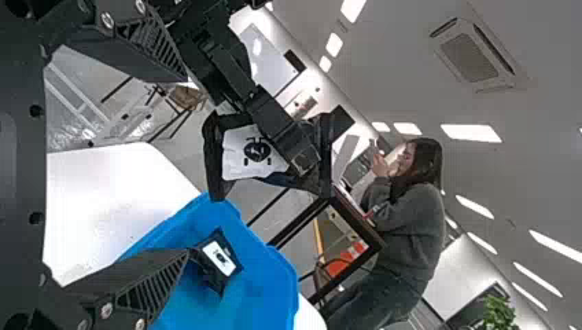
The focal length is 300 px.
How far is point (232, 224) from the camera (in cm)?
55.4
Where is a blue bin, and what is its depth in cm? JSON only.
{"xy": [257, 305], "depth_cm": 51.0}
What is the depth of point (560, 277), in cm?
484.4
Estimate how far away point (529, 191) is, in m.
3.80
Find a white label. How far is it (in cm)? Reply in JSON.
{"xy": [214, 252], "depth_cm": 48.1}
